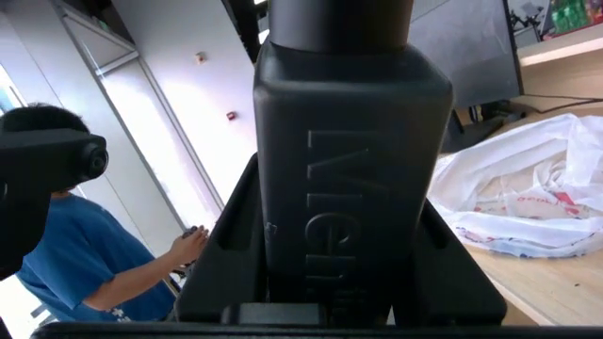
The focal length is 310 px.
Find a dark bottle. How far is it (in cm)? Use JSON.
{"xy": [352, 94], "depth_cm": 5.4}
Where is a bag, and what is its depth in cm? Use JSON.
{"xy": [515, 192], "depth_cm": 52.9}
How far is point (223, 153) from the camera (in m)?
3.424
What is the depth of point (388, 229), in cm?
7.1
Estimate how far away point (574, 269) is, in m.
0.349
